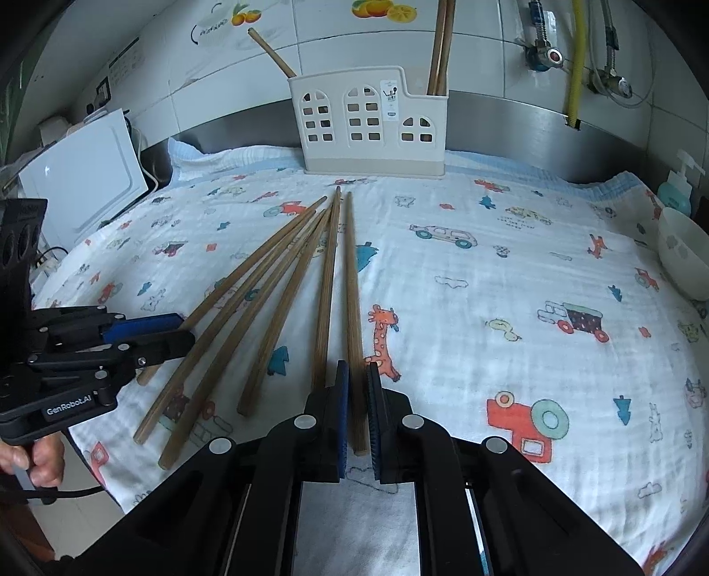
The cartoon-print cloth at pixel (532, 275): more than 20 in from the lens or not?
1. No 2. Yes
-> 1.
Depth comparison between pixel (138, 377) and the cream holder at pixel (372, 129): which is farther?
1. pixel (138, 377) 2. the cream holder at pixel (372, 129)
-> 2.
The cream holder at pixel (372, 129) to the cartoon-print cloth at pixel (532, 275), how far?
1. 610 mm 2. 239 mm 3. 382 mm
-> 2.
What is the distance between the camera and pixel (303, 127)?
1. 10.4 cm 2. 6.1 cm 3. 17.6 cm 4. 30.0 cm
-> 4.
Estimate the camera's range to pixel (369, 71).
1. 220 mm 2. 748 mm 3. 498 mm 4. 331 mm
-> 1.
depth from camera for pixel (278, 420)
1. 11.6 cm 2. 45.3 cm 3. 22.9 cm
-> 1.
